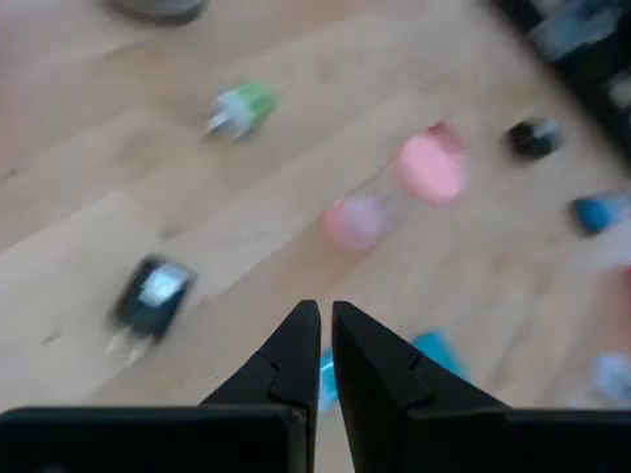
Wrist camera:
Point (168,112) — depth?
11.8 in

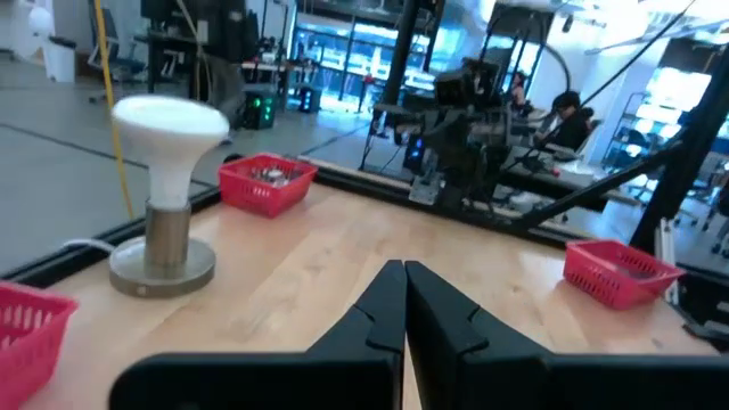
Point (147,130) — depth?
11.5 in

